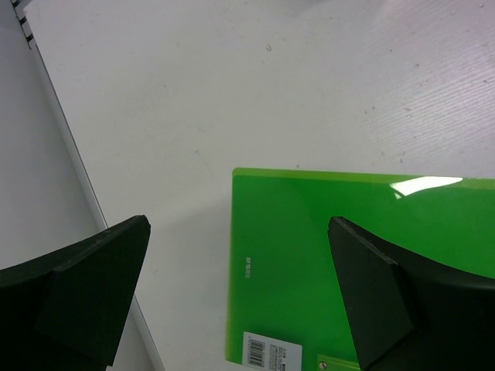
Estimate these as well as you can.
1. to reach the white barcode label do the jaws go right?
yes
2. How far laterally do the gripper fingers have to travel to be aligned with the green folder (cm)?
right: 4.5
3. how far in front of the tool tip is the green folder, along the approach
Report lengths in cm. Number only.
4.2
